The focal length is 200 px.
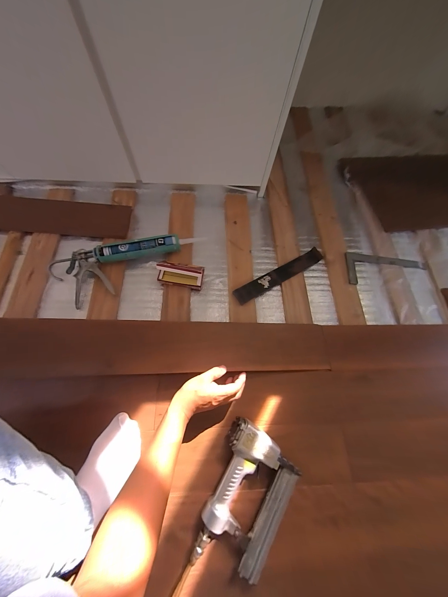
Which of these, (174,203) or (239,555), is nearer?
(239,555)

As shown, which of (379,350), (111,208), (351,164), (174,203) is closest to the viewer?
(379,350)

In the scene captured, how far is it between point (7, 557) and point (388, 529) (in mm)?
665

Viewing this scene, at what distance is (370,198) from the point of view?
0.776 meters

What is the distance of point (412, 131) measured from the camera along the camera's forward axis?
0.920 meters

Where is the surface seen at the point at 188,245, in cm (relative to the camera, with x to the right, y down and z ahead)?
(-11.1, -16.5, 64.1)

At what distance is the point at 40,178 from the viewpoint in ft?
2.174

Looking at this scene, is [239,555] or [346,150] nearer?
[239,555]

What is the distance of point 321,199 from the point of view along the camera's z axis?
79.0 centimetres

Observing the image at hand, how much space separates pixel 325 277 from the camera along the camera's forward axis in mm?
665

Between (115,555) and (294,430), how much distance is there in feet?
1.262

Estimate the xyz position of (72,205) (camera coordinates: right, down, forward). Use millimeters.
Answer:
(-492, -299, 657)

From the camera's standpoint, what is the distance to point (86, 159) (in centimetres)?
60.7

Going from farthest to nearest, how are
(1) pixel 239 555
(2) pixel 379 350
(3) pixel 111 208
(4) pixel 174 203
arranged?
(4) pixel 174 203 → (3) pixel 111 208 → (2) pixel 379 350 → (1) pixel 239 555

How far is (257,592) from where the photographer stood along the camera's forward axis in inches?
14.90

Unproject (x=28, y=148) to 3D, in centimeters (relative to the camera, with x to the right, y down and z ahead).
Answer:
(-57.3, -43.7, 59.8)

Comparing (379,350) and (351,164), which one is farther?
(351,164)

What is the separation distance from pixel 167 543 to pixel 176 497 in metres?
0.067

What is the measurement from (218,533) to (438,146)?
1.549 metres

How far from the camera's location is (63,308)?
56.7cm

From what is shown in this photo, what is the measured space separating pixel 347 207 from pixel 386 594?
1.010 meters

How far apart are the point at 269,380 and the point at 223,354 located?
13.5 cm

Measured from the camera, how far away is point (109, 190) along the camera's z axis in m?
0.709
